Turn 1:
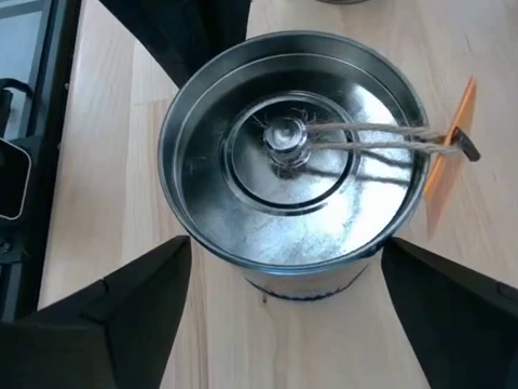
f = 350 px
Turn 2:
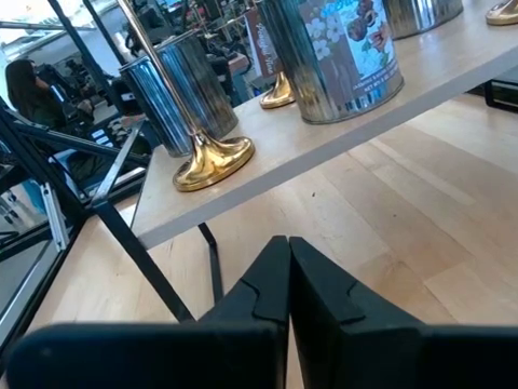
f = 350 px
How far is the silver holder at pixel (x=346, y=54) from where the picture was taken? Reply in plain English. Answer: About 21.0 centimetres from the camera.
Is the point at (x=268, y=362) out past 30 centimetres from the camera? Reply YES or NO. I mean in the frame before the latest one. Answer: NO
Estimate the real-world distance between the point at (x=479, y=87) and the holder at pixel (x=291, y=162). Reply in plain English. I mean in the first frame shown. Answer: About 15.1 centimetres.
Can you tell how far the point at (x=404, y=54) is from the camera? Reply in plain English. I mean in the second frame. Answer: Around 29.3 centimetres.
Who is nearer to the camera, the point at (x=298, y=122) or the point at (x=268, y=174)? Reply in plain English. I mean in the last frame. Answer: Pretty sure it's the point at (x=268, y=174).
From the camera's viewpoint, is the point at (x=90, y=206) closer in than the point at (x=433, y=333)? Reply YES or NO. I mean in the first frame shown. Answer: NO
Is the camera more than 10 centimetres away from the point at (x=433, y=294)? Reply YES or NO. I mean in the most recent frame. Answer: YES
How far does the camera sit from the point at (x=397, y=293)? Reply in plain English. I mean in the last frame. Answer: 28.1 centimetres from the camera.
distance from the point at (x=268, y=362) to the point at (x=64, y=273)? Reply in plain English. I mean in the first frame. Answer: Roughly 12.1 centimetres in a straight line.
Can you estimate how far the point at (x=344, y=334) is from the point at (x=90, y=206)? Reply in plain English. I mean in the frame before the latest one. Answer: About 15.5 centimetres apart.
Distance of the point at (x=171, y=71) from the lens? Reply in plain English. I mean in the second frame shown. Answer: Estimated at 29.1 centimetres.
